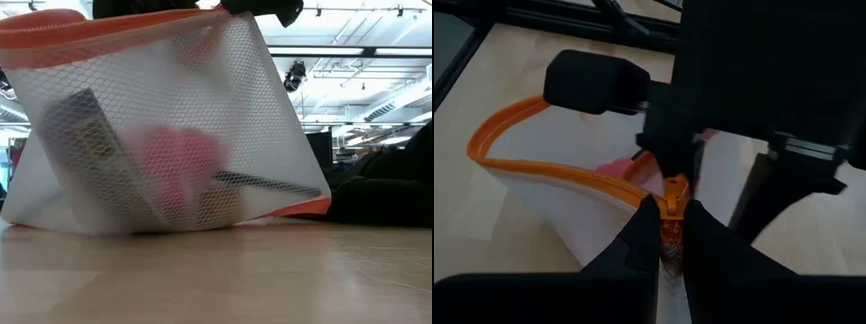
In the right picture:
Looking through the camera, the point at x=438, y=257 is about 10.2 inches away.
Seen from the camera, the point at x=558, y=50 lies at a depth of 18.4 inches.
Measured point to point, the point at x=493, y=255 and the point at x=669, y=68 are 14.8 inches apart.
